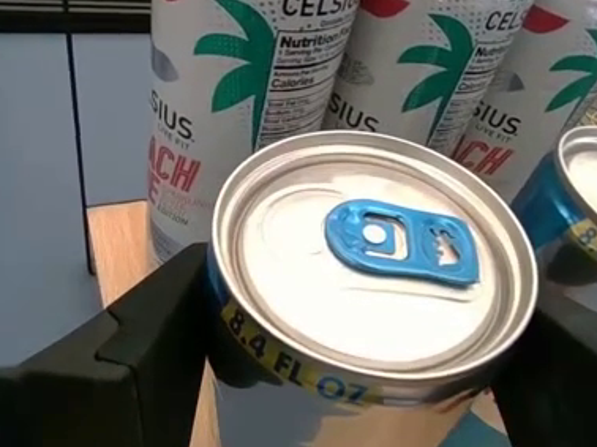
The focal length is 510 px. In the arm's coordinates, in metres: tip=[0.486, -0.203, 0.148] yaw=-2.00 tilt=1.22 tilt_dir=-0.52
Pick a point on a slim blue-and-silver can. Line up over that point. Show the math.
Slim blue-and-silver can: pixel (368, 296)
Where the gripper would land: (350, 282)
Gap right in the picture ≈ -0.006 m (as if seen from straight overhead; perspective puts the point's pixel right of the landing spot)
Gap up in the picture ≈ -0.021 m
Picture right, in the arm's axes = (cos(yaw), sin(yaw)) = (cos(-2.00), sin(-2.00)) = (-0.416, -0.909)
Picture up, in the arm's axes = (-sin(yaw), cos(yaw)) = (0.909, -0.416)
Move = gap right · picture right + gap up · picture up = -0.006 · (-0.416, -0.909) + (-0.021) · (0.909, -0.416) = (-0.017, 0.014) m
Goal = tip + move = (0.486, -0.203) + (-0.017, 0.014) = (0.469, -0.189) m
Distance to move = √((-0.017)² + 0.014²) = 0.022 m
Lined up before the move (within 0.02 m)? 0.022 ≥ 0.02, so no
